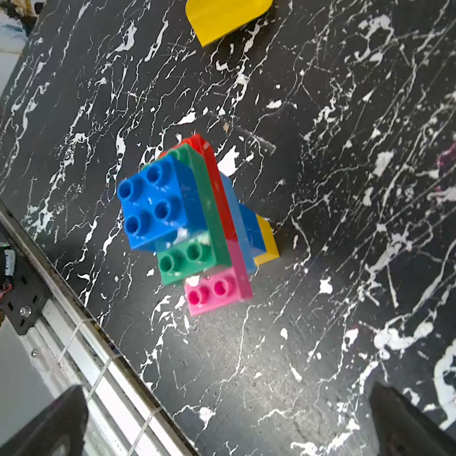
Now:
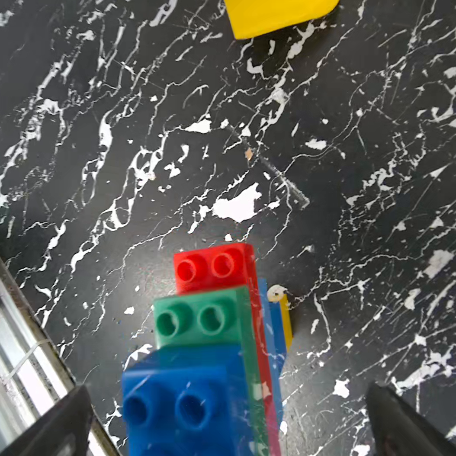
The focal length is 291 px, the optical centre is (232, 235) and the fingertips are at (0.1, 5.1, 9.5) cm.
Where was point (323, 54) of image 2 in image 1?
[269, 41]
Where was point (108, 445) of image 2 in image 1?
[144, 392]
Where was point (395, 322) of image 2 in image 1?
[358, 219]
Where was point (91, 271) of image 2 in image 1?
[118, 250]
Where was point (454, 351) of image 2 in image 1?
[410, 228]
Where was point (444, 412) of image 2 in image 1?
[414, 281]
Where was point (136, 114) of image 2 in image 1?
[141, 124]
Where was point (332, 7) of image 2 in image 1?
[269, 7]
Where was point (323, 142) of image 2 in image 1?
[279, 101]
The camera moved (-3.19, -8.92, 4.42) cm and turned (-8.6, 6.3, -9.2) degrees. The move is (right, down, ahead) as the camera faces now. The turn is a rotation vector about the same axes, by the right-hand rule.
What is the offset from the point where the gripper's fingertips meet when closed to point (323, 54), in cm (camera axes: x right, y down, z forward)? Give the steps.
In image 1: (269, 41)
Lens distortion: small, but non-square pixels can throw off triangulation
Estimated depth ≈ 22.7 cm
Right of the camera ≈ 7.2 cm
Down from the camera ≈ -13.2 cm
Offset = (right, down, depth) − fingertips = (7.2, -13.2, 22.7) − (0.1, 5.1, 9.5) = (7.1, -18.3, 13.2) cm
Would the fingertips close on that exact spot? no
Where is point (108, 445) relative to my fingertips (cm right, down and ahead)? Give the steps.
In image 1: (144, 392)
Lens distortion: small
Corrected for the turn = (144, 392) rotated by (8.6, -6.3, 9.2) degrees = (94, 327)
Parallax in y = 327 − 445 = -118 px
Pixels from centre = 327 − 235 = 92 px
Depth = (focal length × move down − pixels from centre × move ahead) / parallax = (291 × (-8.92) − 92 × 4.42) / (-118) = (-2595.72 − 406.64) / (-118) = -3002.36 / (-118) = 25.4 cm
Right of the camera ≈ -10.8 cm
Down from the camera ≈ 17.2 cm
Offset = (right, down, depth) − fingertips = (-10.8, 17.2, 25.4) − (0.1, 5.1, 9.5) = (-10.9, 12.1, 15.9) cm
Would the fingertips close on that exact spot? no
